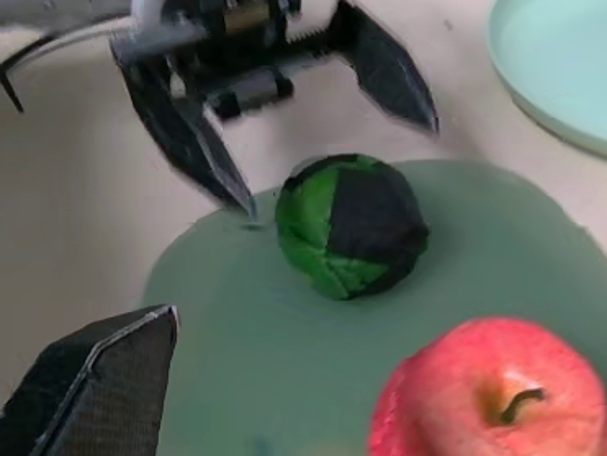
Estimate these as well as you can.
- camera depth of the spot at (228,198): 0.241 meters
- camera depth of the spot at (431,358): 0.194 meters
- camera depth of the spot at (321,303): 0.285 meters
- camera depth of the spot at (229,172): 0.240 meters
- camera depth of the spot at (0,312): 0.300 meters
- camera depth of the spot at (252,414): 0.255 meters
